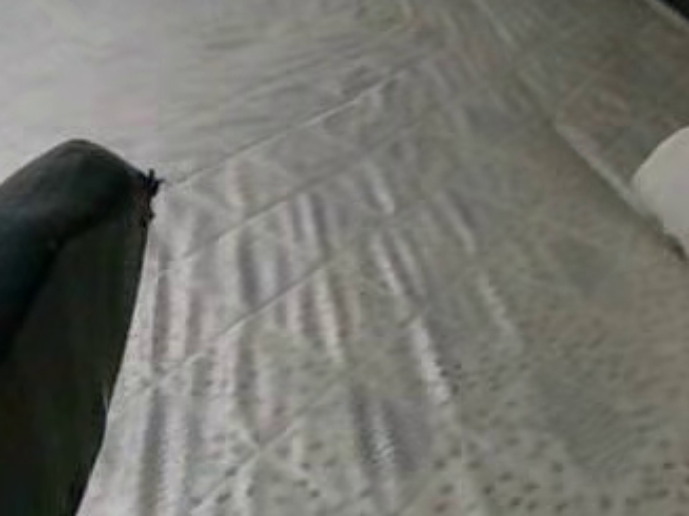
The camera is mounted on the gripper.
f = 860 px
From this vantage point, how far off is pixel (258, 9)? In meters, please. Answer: Roughly 1.191m
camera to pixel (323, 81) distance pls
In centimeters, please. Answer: Roughly 101.9cm
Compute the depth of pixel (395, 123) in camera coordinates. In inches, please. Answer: Roughly 37.0in
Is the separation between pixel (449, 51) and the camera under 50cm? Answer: No
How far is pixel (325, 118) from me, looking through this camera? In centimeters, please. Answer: Roughly 94.1cm
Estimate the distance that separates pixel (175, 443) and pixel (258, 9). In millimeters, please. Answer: Roughly 773mm
